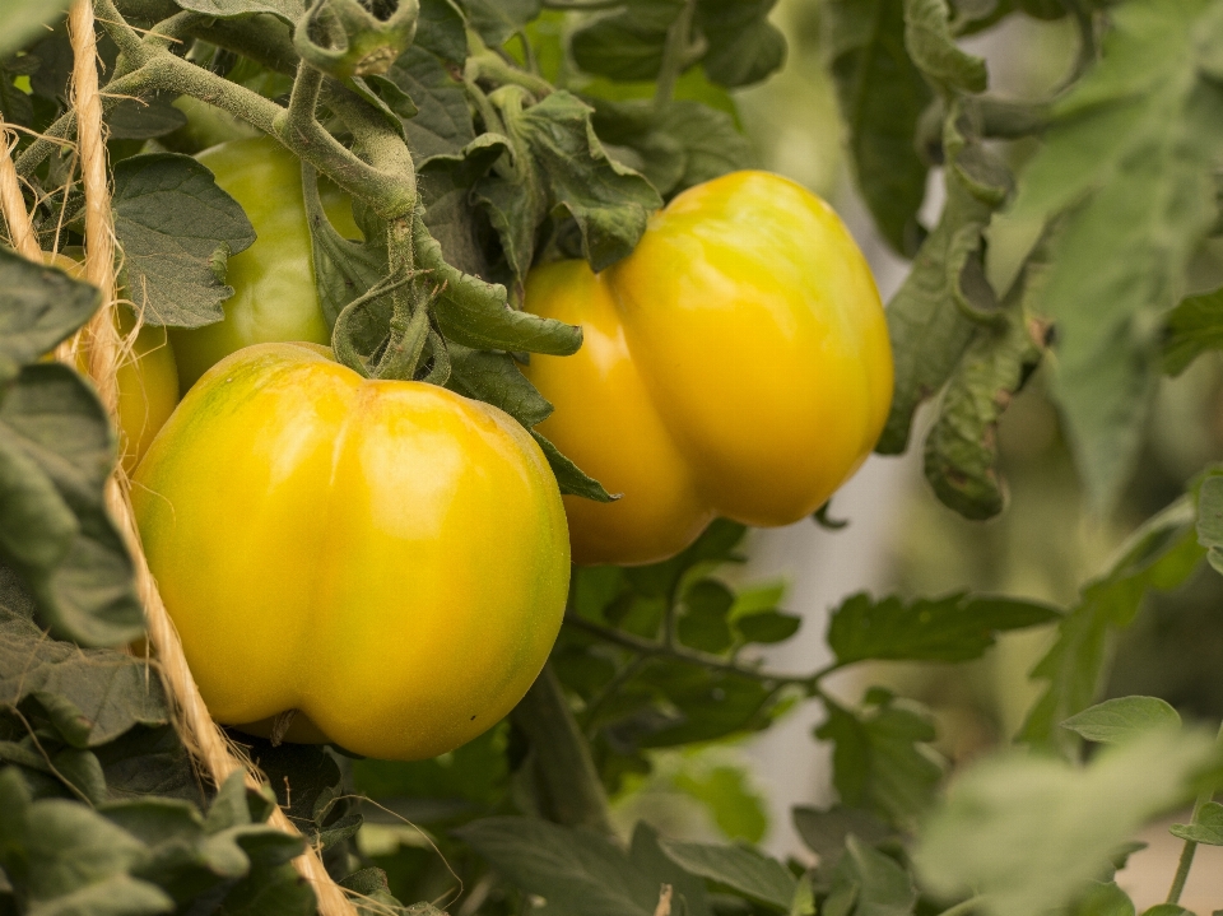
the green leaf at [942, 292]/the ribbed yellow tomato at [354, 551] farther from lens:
green leaf
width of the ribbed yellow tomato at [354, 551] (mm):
78
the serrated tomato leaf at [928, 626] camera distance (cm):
46.4
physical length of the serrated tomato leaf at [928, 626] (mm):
58
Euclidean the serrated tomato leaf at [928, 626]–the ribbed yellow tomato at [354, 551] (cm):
19.0
